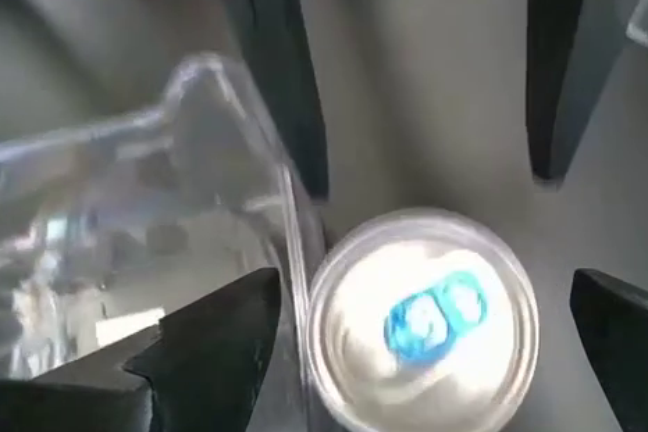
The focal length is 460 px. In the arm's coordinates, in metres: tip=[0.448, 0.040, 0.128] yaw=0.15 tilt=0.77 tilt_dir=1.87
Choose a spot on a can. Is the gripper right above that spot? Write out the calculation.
Can: at (419, 328)
Going straight down, the gripper lands at: (426, 289)
Offset right in the image ≈ -0.001 m
Offset up in the image ≈ -0.010 m
Image right, in the arm's axes = (cos(yaw), sin(yaw)) = (cos(0.15), sin(0.15)) = (0.989, 0.149)
Image up, in the arm's axes = (-sin(yaw), cos(yaw)) = (-0.149, 0.989)
Move = offset right × image right + offset up × image up = -0.001 × (0.989, 0.149) + (-0.010) × (-0.149, 0.989) = (0.001, -0.010) m
Target = tip + move = (0.448, 0.040) + (0.001, -0.010) = (0.449, 0.030) m
Length of the move = √(0.001² + (-0.010)²) = 0.010 m
Lined up (within 0.02 m)? 0.010 < 0.02, so yes
